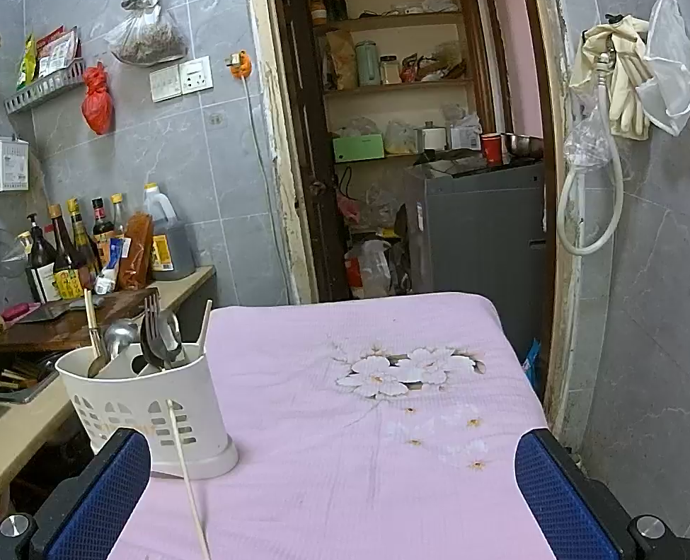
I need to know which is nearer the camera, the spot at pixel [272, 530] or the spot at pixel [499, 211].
the spot at pixel [272, 530]
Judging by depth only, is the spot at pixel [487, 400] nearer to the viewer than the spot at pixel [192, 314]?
yes
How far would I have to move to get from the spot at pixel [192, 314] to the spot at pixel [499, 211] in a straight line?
100.9 cm
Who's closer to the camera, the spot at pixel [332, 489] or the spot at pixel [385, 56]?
the spot at pixel [332, 489]
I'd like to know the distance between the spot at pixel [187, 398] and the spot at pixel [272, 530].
14.2 cm
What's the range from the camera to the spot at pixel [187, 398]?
36.9 cm
